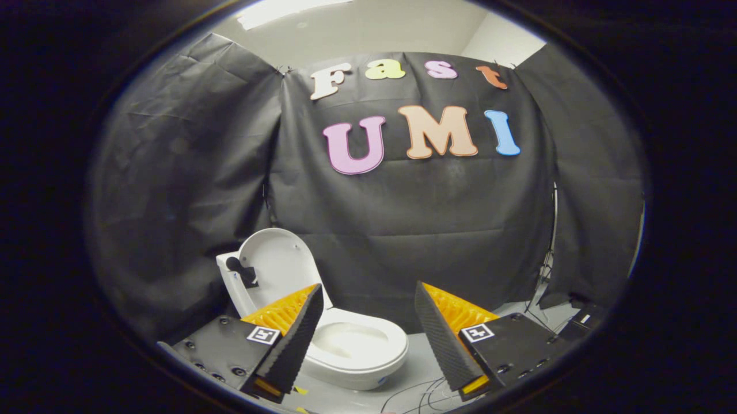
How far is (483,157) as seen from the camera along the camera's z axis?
28.13 inches

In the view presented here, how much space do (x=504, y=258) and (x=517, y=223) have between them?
0.206m

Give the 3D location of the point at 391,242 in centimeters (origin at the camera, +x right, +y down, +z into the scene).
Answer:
(7.9, 13.9, 81.0)

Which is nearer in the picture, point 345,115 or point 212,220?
point 212,220

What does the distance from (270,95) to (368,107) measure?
2.037ft

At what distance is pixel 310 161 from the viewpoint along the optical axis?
0.846 metres

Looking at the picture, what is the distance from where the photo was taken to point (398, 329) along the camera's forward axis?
46.1 cm

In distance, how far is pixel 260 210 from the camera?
31.89 inches

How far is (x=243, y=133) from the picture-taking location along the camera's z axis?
0.662 meters

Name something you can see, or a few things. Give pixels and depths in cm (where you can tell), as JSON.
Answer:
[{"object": "pale floor", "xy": [426, 368]}, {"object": "lid", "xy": [282, 270], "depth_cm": 57.6}, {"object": "toilet", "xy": [345, 345], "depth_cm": 50.0}]

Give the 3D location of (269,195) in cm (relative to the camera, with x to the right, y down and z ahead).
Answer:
(-52.9, -11.0, 85.7)

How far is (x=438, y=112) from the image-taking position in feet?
2.350

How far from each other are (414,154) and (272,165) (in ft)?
2.312

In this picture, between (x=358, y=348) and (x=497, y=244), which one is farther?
(x=497, y=244)

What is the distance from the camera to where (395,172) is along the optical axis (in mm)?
781

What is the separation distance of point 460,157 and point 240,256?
92.5 centimetres

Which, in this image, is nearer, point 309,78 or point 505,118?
point 505,118

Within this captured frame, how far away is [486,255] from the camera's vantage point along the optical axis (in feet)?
2.441
